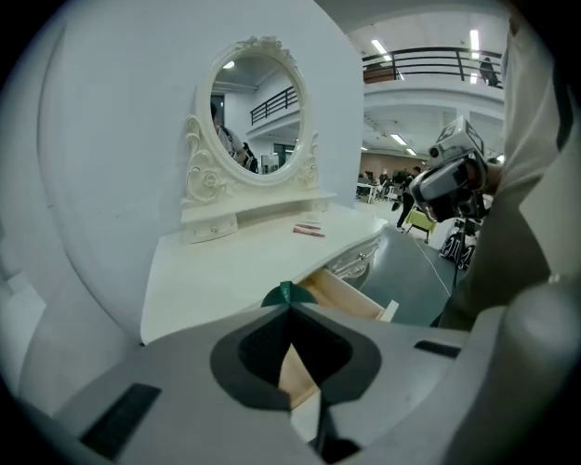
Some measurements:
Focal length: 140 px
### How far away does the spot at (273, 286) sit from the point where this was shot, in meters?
0.286 m

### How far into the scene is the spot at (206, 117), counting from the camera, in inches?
14.5 in

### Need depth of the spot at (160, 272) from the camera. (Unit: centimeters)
28.7 cm

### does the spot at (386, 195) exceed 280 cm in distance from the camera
yes

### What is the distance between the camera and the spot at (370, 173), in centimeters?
491.2 cm

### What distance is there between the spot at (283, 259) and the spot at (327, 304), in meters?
0.204 m

